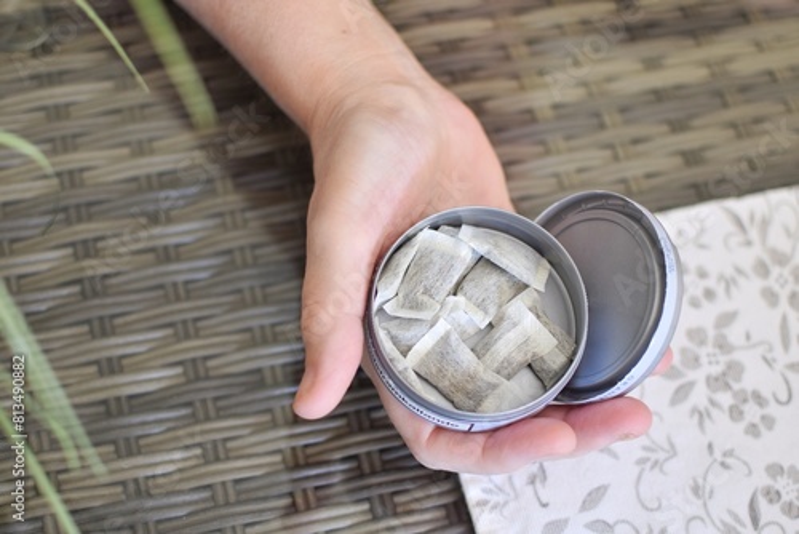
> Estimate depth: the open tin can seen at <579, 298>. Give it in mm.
It's roughly 449 mm from the lens.
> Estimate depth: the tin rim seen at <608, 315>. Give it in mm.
It's roughly 451 mm from the lens.
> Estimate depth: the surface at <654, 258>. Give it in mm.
It's roughly 436 mm from the lens.
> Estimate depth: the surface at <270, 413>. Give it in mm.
It's roughly 483 mm from the lens.
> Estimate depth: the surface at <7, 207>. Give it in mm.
It's roughly 500 mm from the lens.
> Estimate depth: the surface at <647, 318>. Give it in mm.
It's roughly 433 mm from the lens.
